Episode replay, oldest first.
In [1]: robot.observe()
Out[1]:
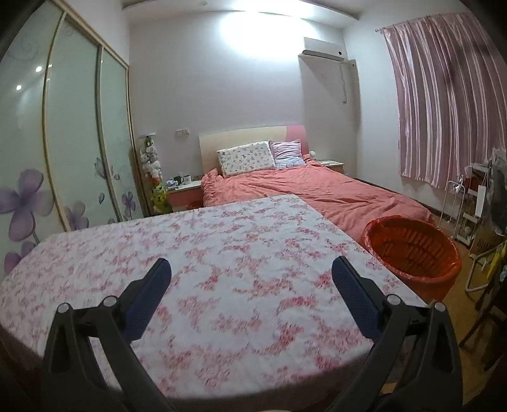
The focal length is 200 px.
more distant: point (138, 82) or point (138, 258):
Point (138, 82).
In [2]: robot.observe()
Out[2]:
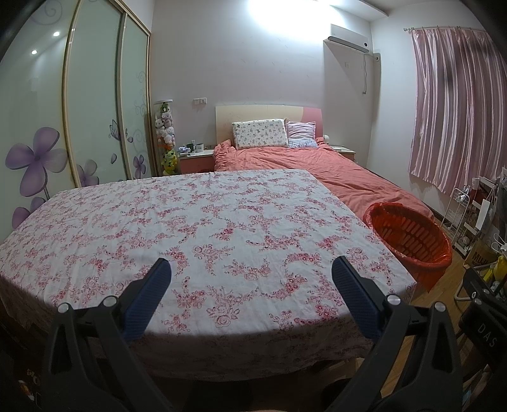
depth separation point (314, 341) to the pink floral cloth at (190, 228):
16.8 centimeters.
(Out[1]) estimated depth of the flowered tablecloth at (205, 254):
39.8 centimeters.
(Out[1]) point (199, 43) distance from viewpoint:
187.7 centimeters.
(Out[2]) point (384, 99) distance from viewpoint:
229.6 centimeters.
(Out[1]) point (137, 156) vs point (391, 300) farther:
Point (137, 156).
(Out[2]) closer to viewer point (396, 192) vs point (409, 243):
Point (409, 243).
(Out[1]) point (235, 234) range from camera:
46.6 centimeters.
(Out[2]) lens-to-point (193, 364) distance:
19.3 centimeters.
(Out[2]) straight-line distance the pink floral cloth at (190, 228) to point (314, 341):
30.1 centimeters.
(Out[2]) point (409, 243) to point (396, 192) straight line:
93.9 centimeters.
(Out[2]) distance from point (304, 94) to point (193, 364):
293.2 centimeters.
